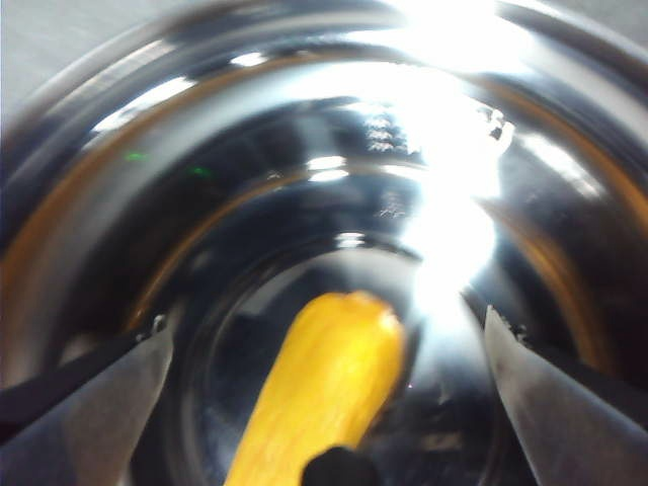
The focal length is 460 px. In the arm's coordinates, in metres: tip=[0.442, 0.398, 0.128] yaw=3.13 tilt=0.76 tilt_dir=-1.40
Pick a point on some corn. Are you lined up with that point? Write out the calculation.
Corn: at (324, 390)
Spot straight below the gripper: (342, 341)
Error right in the picture ≈ -0.007 m
Error up in the picture ≈ -0.015 m
Picture right, in the arm's axes = (cos(yaw), sin(yaw)) = (cos(3.13), sin(3.13)) = (-1.000, 0.012)
Picture up, in the arm's axes = (-sin(yaw), cos(yaw)) = (-0.012, -1.000)
Move = error right · picture right + error up · picture up = -0.007 · (-1.000, 0.012) + (-0.015) · (-0.012, -1.000) = (0.007, 0.015) m
Goal = tip + move = (0.442, 0.398) + (0.007, 0.015) = (0.449, 0.413) m
Length of the move = √(0.007² + 0.015²) = 0.017 m
Lined up (within 0.02 m)? 0.017 < 0.02, so yes
